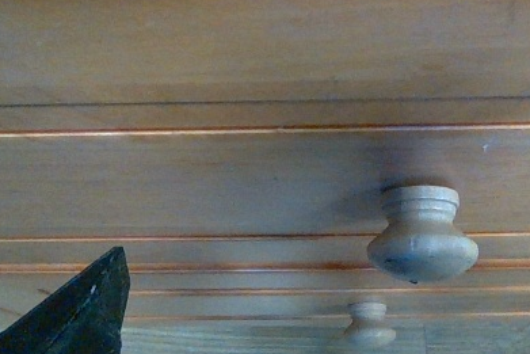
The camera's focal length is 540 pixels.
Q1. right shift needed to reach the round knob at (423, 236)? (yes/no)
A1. yes

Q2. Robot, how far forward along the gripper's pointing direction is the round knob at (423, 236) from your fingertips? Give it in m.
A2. approximately 0.006 m

